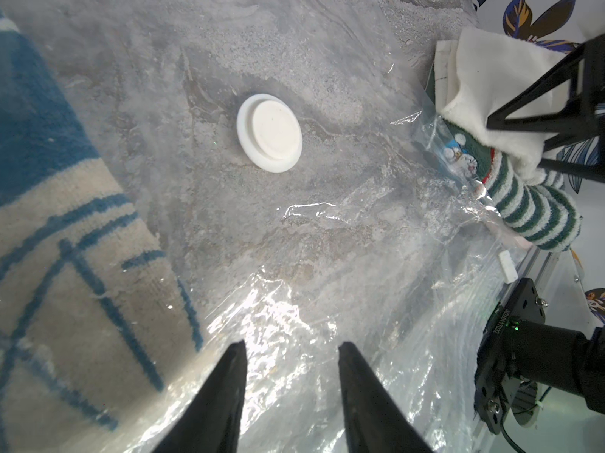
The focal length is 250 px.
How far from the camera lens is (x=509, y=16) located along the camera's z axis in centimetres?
43.3

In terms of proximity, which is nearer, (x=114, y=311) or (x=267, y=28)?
(x=114, y=311)

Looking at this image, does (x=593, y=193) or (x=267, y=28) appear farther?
(x=593, y=193)

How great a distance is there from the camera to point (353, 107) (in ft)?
0.79

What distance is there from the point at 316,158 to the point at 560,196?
10.94 inches

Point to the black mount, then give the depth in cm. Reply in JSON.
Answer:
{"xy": [521, 309], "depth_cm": 36.0}

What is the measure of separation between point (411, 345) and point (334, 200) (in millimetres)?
155

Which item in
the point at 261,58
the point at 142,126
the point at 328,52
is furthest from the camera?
the point at 328,52

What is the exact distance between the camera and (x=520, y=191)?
0.897 feet

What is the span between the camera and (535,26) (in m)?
0.42

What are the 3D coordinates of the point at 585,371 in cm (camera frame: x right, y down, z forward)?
(28.2, 13.6, 26.7)

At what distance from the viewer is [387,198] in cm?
25.4

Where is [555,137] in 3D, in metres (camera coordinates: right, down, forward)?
(0.249, -0.082, 0.254)

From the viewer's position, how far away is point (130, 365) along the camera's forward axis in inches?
4.28

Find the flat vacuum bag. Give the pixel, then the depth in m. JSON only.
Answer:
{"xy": [290, 306], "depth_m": 0.189}

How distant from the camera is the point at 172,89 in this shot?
0.16 m

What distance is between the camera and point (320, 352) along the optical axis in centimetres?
20.0

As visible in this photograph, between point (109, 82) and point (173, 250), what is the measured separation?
0.10m

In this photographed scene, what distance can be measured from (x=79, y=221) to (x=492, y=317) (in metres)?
0.43
